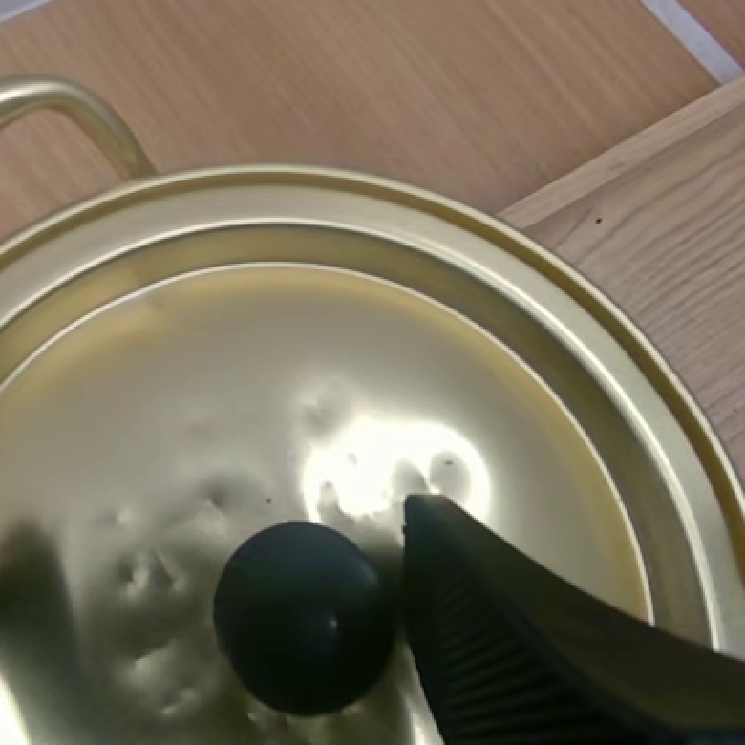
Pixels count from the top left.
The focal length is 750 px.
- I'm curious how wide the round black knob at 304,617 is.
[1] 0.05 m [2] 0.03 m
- [2]
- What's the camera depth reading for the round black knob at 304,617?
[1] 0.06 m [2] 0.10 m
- [2]
